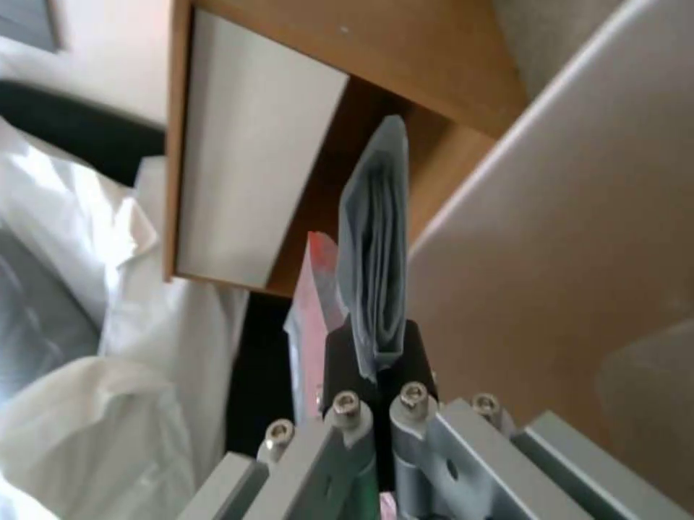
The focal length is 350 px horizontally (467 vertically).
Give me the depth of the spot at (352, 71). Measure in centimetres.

34.4

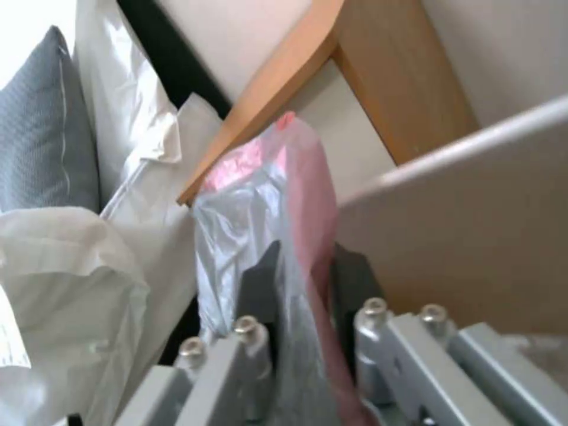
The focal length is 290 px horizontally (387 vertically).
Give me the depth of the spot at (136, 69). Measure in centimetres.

64.9

